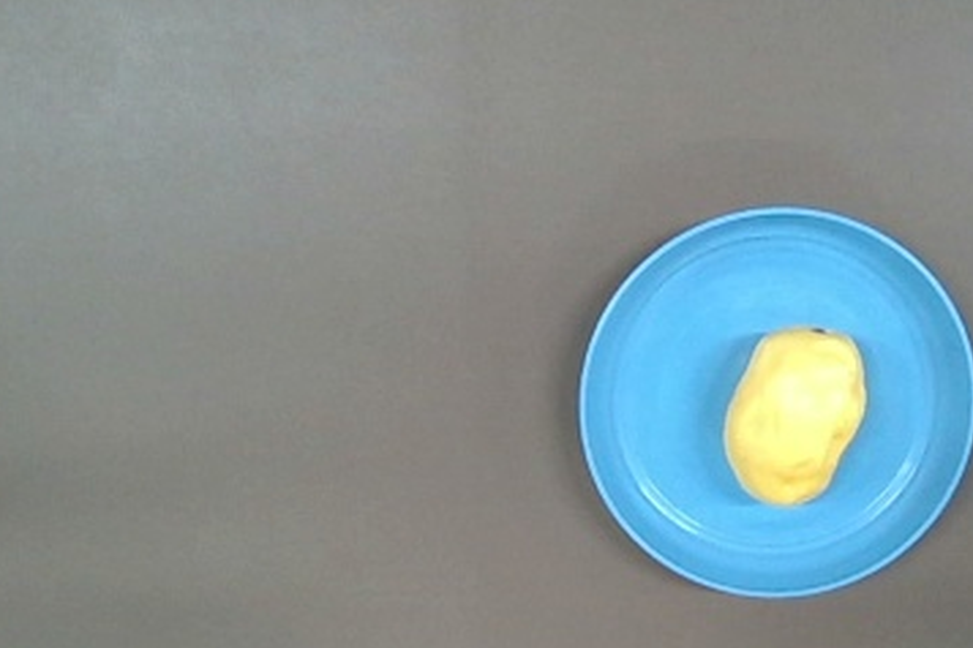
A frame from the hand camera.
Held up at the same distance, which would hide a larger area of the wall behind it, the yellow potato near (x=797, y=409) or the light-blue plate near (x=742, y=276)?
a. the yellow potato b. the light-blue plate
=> b
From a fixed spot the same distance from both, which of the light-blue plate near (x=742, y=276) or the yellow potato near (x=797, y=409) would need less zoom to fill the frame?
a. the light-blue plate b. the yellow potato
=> a
